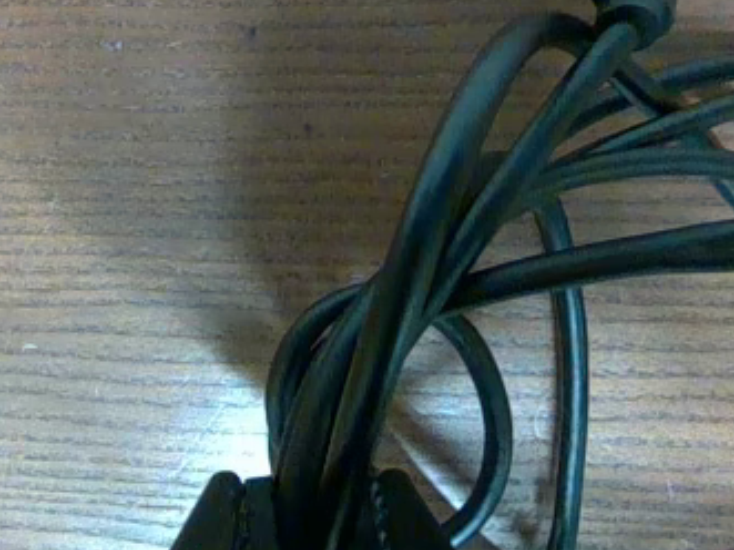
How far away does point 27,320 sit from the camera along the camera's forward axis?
0.14m

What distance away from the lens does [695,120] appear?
4.92 inches

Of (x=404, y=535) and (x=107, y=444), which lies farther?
(x=107, y=444)

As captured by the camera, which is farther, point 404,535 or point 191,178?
point 191,178

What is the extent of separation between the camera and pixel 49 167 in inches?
5.34

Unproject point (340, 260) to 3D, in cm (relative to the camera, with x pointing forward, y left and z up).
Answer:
(13.9, 0.5, 0.3)

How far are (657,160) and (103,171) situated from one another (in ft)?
0.33

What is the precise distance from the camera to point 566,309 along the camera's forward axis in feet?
0.45

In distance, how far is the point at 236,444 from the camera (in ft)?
0.47

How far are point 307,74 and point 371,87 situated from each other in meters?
0.01

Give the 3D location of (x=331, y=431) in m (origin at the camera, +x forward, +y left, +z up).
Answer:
(0.086, 0.004, -0.019)

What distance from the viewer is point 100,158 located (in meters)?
0.14

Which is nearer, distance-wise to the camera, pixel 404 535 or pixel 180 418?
pixel 404 535

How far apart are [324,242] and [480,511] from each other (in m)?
0.06

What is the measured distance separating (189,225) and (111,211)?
1.6 centimetres

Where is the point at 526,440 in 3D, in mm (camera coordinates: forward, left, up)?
(144, -31, -32)

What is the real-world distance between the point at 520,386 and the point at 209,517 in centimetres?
8.4

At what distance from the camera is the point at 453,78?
13.4cm

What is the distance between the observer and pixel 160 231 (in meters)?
0.14

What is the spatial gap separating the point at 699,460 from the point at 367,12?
10.7 centimetres

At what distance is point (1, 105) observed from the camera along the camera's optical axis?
134 mm
